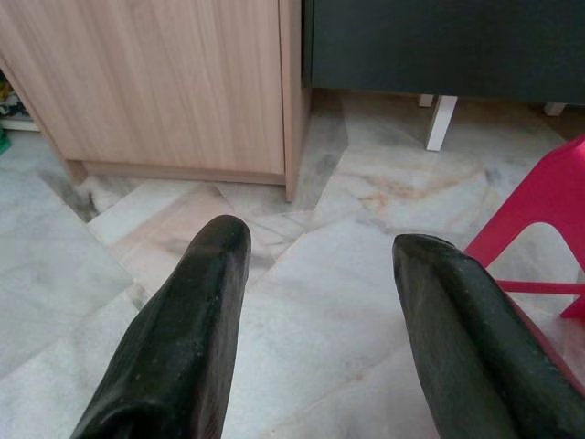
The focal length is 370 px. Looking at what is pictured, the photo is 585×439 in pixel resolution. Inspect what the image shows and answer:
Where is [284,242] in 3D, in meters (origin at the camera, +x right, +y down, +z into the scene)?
(-0.023, 0.048, 0.825)

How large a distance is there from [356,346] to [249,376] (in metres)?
0.193

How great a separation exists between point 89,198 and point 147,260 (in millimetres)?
269

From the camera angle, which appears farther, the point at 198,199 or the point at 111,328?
the point at 198,199

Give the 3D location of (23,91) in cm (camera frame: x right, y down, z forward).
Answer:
(-56.1, -27.0, 76.4)

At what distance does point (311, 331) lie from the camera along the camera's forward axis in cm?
68.7

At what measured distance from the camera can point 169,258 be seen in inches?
31.34

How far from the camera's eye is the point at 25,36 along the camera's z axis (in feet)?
2.212

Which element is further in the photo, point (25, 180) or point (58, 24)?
point (25, 180)

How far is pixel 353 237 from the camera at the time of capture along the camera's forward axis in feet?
2.740

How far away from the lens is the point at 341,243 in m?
0.823

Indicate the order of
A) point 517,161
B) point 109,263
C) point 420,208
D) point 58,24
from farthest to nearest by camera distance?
point 517,161 > point 420,208 > point 109,263 > point 58,24

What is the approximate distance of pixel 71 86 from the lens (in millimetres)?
742

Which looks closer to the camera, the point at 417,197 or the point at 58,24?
the point at 58,24

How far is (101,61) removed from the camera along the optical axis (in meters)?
0.694

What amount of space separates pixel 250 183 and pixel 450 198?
1.631 ft

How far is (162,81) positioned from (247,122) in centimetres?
17.6

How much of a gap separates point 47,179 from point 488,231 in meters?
1.025

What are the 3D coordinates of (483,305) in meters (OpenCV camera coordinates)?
(0.033, 0.015, 0.065)

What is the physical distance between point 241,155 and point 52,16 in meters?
0.411

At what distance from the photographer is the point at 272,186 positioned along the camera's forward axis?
3.100ft

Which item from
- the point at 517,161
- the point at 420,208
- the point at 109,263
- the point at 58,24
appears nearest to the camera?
the point at 58,24

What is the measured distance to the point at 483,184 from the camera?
3.117ft
